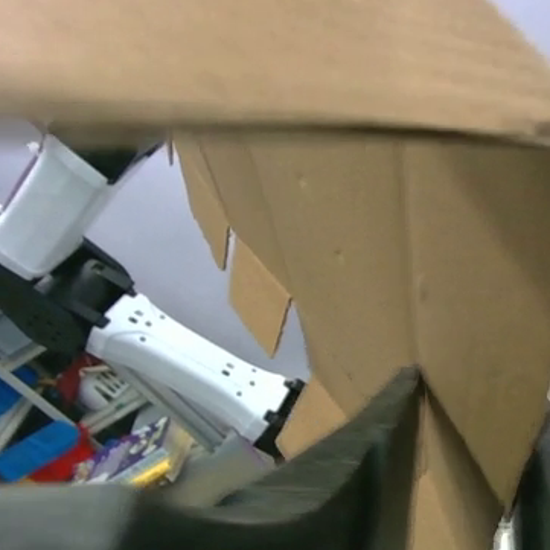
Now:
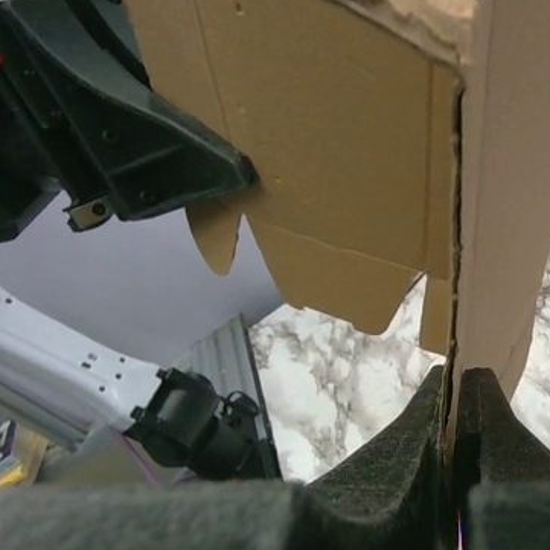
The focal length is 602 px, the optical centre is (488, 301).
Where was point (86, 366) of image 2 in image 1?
[225, 373]
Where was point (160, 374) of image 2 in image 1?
[287, 383]
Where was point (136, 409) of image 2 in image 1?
[268, 412]
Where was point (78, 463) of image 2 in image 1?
[214, 463]
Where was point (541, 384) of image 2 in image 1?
out of view
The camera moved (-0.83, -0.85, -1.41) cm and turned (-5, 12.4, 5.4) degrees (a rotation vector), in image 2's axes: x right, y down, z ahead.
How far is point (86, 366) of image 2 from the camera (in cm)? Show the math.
In image 1: (225, 373)
Lens distortion: too large to triangulate
Depth by eye: about 57.9 cm
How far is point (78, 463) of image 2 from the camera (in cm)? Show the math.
In image 1: (214, 463)
Lens distortion: too large to triangulate
Depth by eye: about 85.5 cm
